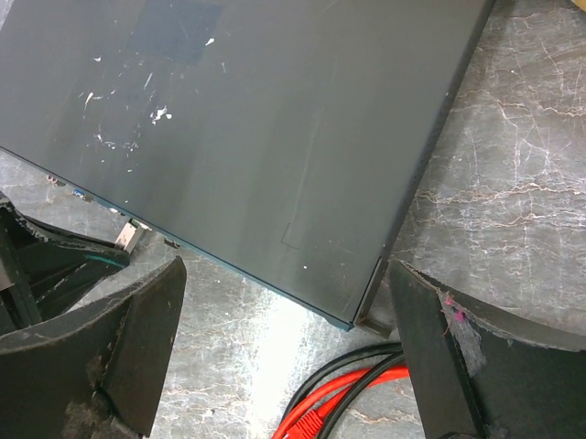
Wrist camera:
1. Give me the range from the camera to the point at (494, 192). (in cm) Format: JSON
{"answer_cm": 22.6}
2. Give me the range from the camera to the point at (271, 350). (in cm) Format: JSON
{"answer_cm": 25.6}
3. Give me the range from the camera to the point at (58, 405). (in cm) Format: JSON
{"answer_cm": 6.8}
4. Give me the range from the camera to the point at (17, 339). (in cm) Format: JSON
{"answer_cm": 7.4}
5. Give me the range from the camera to the point at (81, 97). (in cm) Format: JSON
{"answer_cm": 30.9}
6. Give me the range from the camera to the point at (310, 56). (in cm) Format: JSON
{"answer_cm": 23.9}
7. the camera and the point at (482, 380) less than 4 cm apart? Format: JSON
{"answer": false}
